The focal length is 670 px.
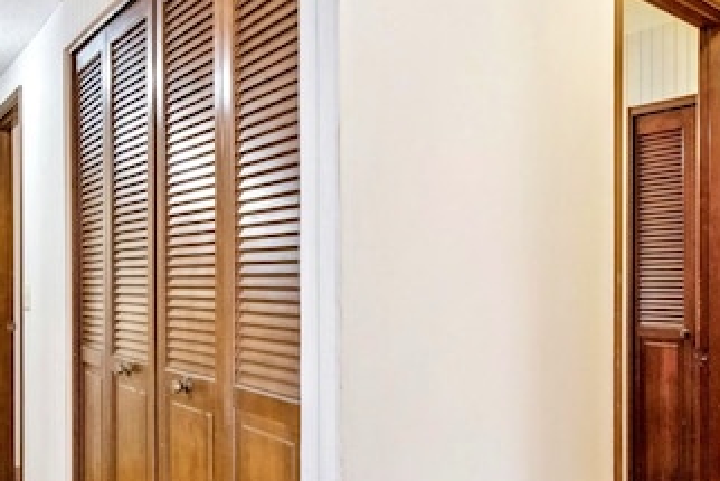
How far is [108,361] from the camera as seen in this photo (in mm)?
2301

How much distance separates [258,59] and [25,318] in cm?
222

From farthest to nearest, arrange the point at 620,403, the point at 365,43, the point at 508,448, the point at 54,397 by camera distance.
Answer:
the point at 54,397 → the point at 620,403 → the point at 508,448 → the point at 365,43

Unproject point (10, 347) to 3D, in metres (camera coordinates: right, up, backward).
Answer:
(-2.15, -0.66, -3.97)

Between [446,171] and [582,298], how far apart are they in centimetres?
57

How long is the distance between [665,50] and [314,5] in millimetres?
2791

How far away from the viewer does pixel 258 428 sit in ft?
4.96

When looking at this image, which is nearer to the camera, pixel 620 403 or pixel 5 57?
pixel 620 403

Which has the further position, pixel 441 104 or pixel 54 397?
pixel 54 397

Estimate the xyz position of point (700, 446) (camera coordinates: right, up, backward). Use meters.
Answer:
(1.18, -0.72, -2.37)

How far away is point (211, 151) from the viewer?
1.74 metres

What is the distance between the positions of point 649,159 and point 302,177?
9.02 feet

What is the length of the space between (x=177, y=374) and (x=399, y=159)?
3.10ft

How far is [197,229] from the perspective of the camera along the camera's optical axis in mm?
1795

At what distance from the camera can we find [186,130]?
1.87 m

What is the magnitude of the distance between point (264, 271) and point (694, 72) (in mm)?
2795

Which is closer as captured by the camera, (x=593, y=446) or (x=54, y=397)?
(x=593, y=446)

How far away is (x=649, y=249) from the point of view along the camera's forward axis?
3.54 meters

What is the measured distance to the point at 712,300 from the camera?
231 cm

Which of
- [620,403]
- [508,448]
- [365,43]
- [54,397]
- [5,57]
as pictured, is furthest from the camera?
[5,57]

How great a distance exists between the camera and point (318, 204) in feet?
4.28

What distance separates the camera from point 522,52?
5.25 feet

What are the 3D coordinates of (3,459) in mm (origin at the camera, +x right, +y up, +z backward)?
(-2176, -1335, -3901)
